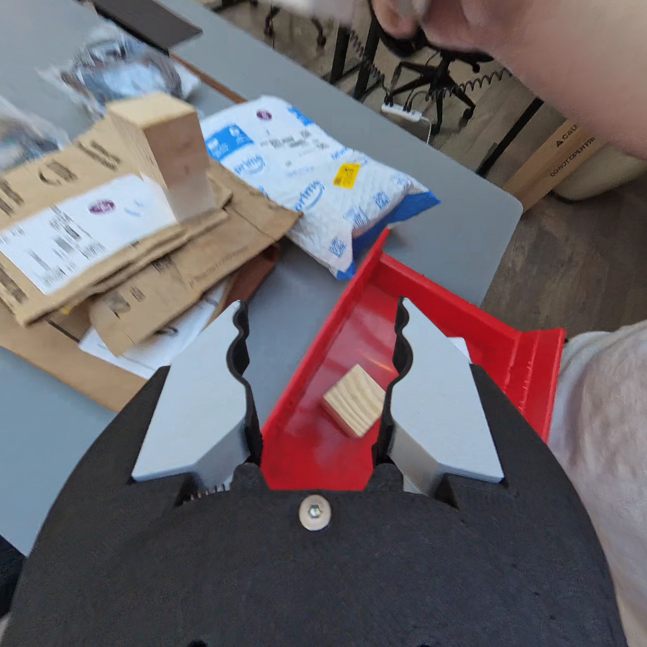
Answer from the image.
Prompt: Work out how far point (x=525, y=27) is from the camera's viewpoint. Reply in plain English.
Response: Point (x=525, y=27) sits about 196 millimeters away.

Prompt: Work out which of point (x=535, y=74) and point (x=537, y=288) is closer to the camera. Reply in plain English.
Response: It looks like point (x=535, y=74) is nearer.

Prompt: How far off is point (x=630, y=281) from whoever took this picture? Reply in plain English.
Response: It's 1720 millimeters away.

Prompt: When you look at this photo, can you tell me which of the two, point (x=405, y=27) or point (x=232, y=454), is positioned farther away from the camera that took it? Reply in plain English.
Response: I think point (x=405, y=27).

Prompt: Compute the depth of point (x=297, y=485) in camera coordinates. Reply in plain English.
Response: Somewhere near 280 millimeters.

Prompt: Give the 3D distance separating point (x=297, y=485) and point (x=535, y=74). Reply in plain English.
Response: Estimated: 420 millimeters.

